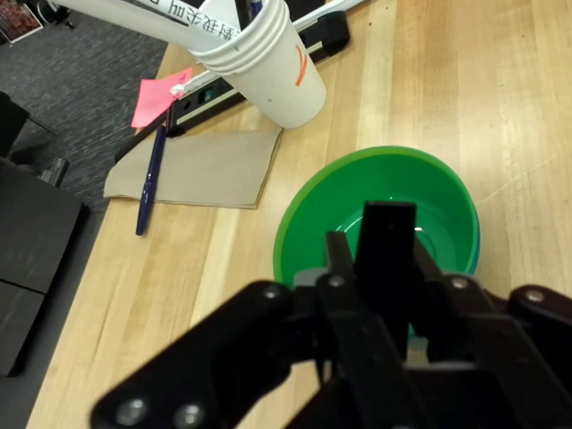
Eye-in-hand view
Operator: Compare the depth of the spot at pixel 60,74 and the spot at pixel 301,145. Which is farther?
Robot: spot at pixel 60,74
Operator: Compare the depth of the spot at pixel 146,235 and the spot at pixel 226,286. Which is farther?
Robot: spot at pixel 146,235
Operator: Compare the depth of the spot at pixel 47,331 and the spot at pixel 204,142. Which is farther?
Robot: spot at pixel 47,331
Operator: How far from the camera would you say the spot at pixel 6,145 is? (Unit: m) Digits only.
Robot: 3.648
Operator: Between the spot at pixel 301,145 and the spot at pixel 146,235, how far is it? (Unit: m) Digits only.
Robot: 0.192
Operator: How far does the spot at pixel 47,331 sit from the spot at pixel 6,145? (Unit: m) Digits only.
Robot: 1.881
